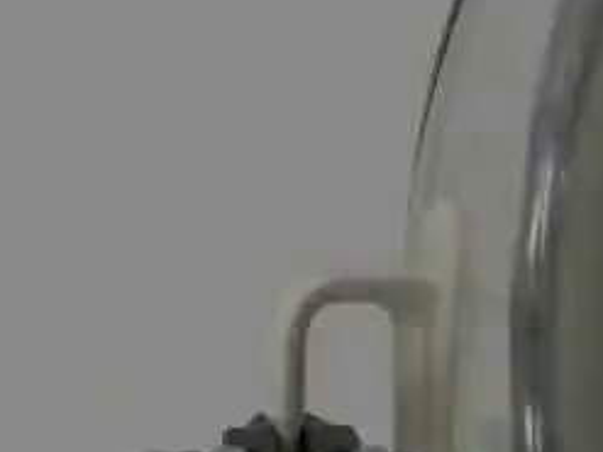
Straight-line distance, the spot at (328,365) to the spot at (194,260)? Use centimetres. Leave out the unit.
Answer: 10.6
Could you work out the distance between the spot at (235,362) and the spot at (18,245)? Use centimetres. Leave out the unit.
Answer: 15.6
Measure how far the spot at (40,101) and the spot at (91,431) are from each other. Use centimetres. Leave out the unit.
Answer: 21.2
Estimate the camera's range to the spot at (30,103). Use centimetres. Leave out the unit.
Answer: 50.7
